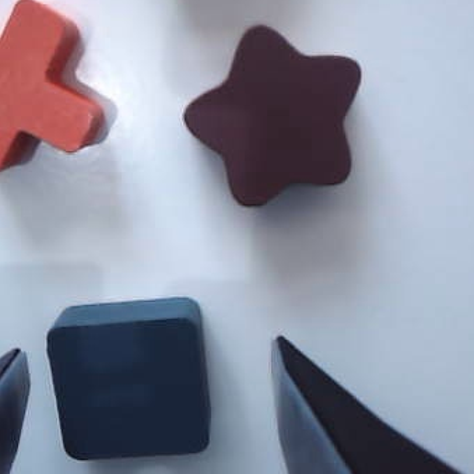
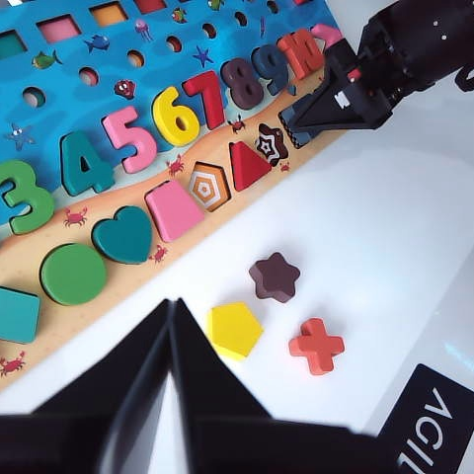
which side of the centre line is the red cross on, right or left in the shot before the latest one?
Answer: Left
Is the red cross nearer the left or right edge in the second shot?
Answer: Right
